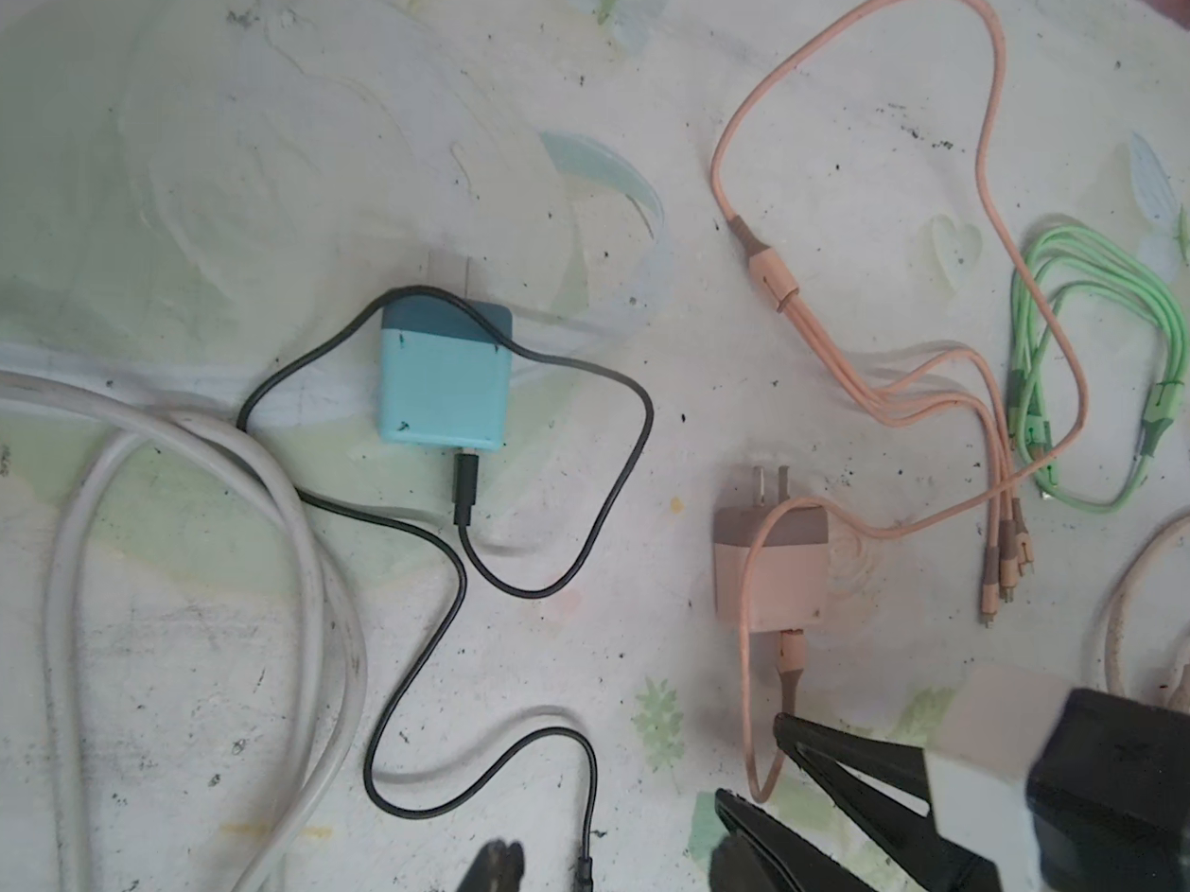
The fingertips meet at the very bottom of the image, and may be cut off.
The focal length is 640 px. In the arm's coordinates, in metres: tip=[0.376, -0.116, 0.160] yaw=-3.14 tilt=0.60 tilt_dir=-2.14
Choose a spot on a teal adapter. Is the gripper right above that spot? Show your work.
Teal adapter: pixel (446, 370)
Going straight down, the gripper lands at: (466, 679)
Gap right in the image ≈ -0.011 m
Gap up in the image ≈ 0.099 m
Image right, in the arm's axes = (cos(yaw), sin(yaw)) = (cos(-3.14), sin(-3.14)) = (-1.000, -0.002)
Image up, in the arm's axes = (-sin(yaw), cos(yaw)) = (0.002, -1.000)
Move = gap right · image right + gap up · image up = -0.011 · (-1.000, -0.002) + 0.099 · (0.002, -1.000) = (0.011, -0.099) m
New position = tip + move = (0.376, -0.116) + (0.011, -0.099) = (0.387, -0.215) m
Length of the move = √(0.011² + (-0.099)²) = 0.100 m
Lined up (within 0.02 m)? 0.100 ≥ 0.02, so no
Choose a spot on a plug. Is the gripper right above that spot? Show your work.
Plug: pixel (793, 555)
Going straight down, the gripper lands at: (466, 679)
Gap right in the image ≈ 0.124 m
Gap up in the image ≈ 0.042 m
Image right, in the arm's axes = (cos(yaw), sin(yaw)) = (cos(-3.14), sin(-3.14)) = (-1.000, -0.002)
Image up, in the arm's axes = (-sin(yaw), cos(yaw)) = (0.002, -1.000)
Move = gap right · image right + gap up · image up = 0.124 · (-1.000, -0.002) + 0.042 · (0.002, -1.000) = (-0.124, -0.042) m
New position = tip + move = (0.376, -0.116) + (-0.124, -0.042) = (0.252, -0.158) m
Length of the move = √((-0.124)² + (-0.042)²) = 0.131 m
Lined up (within 0.02 m)? 0.131 ≥ 0.02, so no
